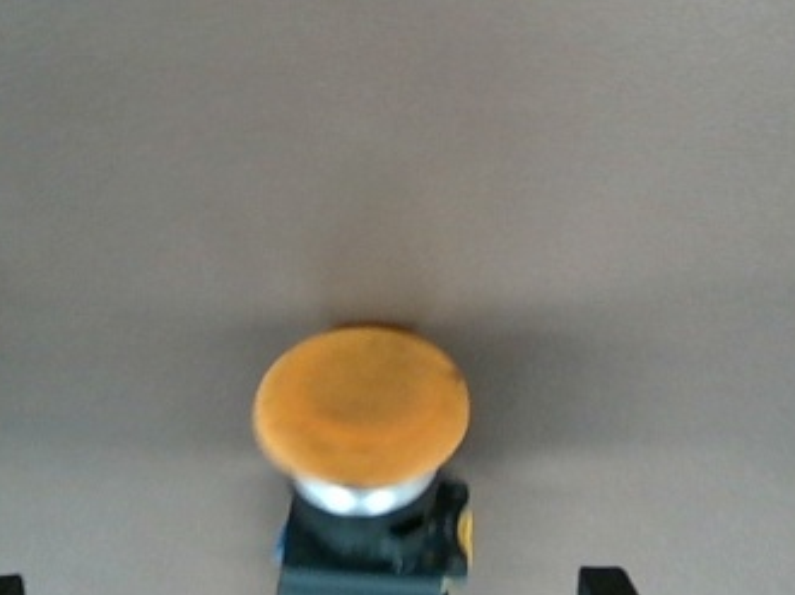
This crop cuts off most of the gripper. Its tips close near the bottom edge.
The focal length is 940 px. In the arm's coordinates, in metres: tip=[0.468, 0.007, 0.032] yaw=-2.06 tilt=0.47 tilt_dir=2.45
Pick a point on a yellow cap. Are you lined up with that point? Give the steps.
Yellow cap: at (362, 408)
Going straight down, the gripper lands at: (317, 536)
Offset right in the picture ≈ 0.009 m
Offset up in the picture ≈ 0.028 m
Picture right, in the arm's axes = (cos(yaw), sin(yaw)) = (cos(-2.06), sin(-2.06)) = (-0.470, -0.883)
Picture up, in the arm's axes = (-sin(yaw), cos(yaw)) = (0.883, -0.470)
Move = offset right × picture right + offset up × picture up = 0.009 × (-0.470, -0.883) + 0.028 × (0.883, -0.470) = (0.020, -0.021) m
New position = tip + move = (0.468, 0.007) + (0.020, -0.021) = (0.488, -0.014) m
Distance to move = √(0.020² + (-0.021)²) = 0.029 m
Lined up (within 0.02 m)? 0.029 ≥ 0.02, so no
